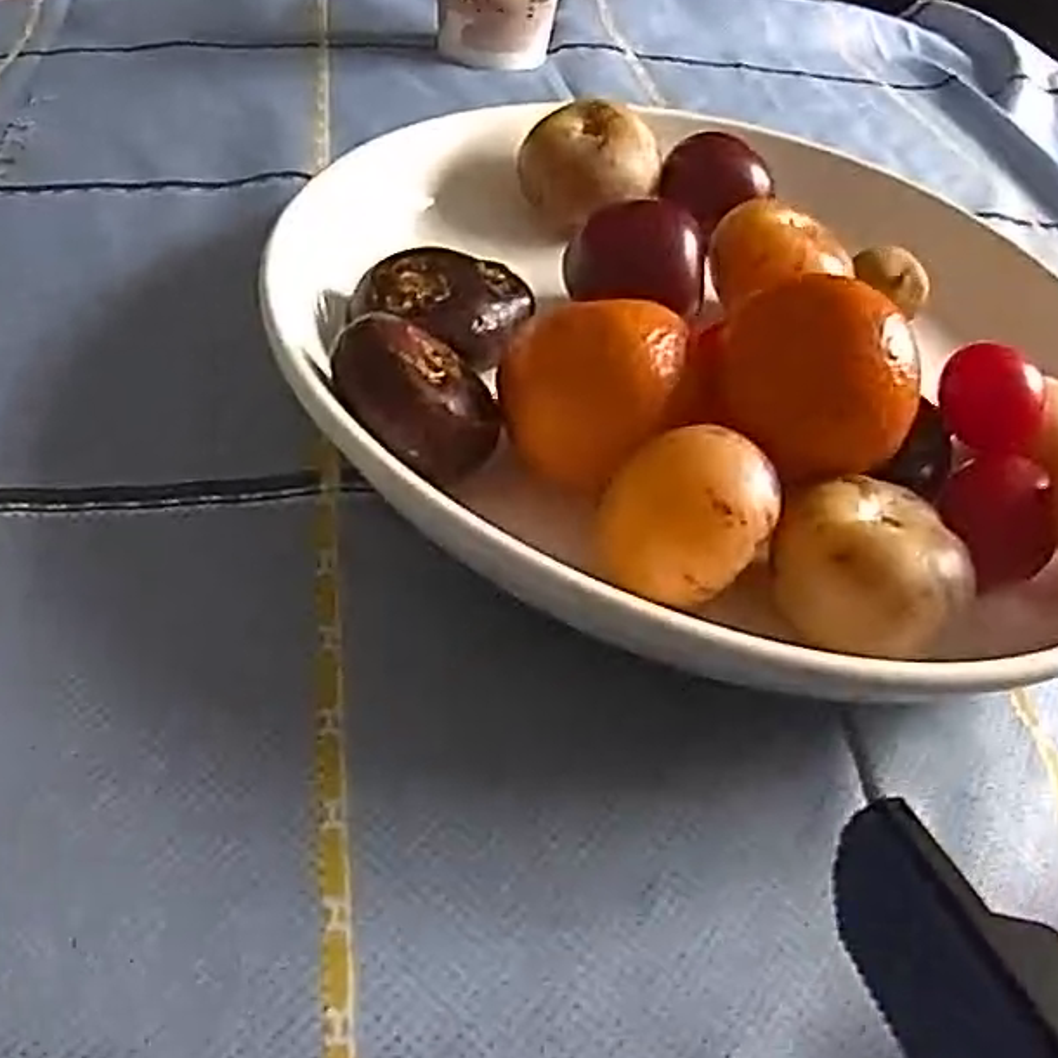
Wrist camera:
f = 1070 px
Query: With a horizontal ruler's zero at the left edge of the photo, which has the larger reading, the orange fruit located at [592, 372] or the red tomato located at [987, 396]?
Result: The red tomato
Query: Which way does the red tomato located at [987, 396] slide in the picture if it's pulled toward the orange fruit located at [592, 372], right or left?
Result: Left
